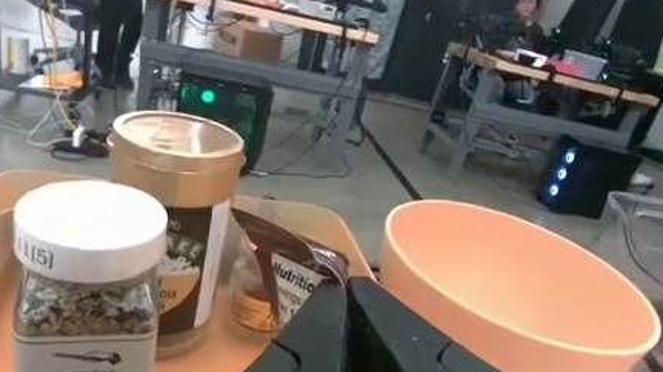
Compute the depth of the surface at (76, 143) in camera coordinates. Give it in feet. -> 8.1
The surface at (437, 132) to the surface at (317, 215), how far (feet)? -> 11.9
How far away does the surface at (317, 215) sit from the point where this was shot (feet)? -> 1.0
